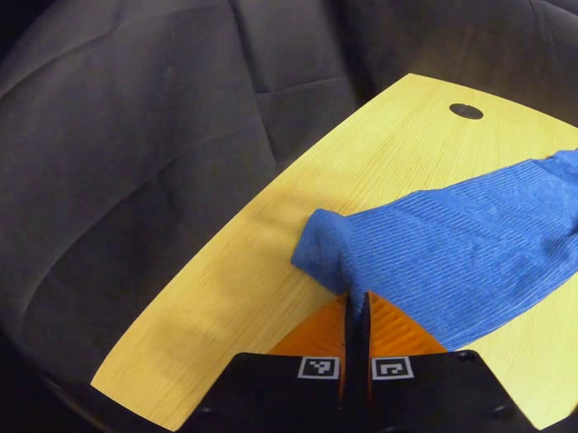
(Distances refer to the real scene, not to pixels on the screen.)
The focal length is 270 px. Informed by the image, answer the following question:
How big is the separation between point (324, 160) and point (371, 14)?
1.354 feet

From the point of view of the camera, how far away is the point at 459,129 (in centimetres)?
27.1

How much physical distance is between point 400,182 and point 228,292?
0.186 m

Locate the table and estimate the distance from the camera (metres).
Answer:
[241,286], 0.186 metres

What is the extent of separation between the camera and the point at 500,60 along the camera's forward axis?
0.277 meters

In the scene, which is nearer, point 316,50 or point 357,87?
point 316,50

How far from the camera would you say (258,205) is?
0.241m

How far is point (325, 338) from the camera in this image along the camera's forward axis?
10.0cm

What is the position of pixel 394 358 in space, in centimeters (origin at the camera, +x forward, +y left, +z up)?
(7.3, -3.2, -5.7)

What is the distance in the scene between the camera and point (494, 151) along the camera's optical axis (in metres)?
0.230

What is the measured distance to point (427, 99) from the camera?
34.3 centimetres

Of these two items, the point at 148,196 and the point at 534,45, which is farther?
the point at 148,196

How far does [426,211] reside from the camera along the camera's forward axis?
194 millimetres

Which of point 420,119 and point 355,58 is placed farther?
point 355,58

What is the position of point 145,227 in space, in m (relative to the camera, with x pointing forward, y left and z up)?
(0.509, 0.315, -0.030)

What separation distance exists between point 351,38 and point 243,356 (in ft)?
2.055

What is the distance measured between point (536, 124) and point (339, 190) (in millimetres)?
378

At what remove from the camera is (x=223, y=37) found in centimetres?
40.2
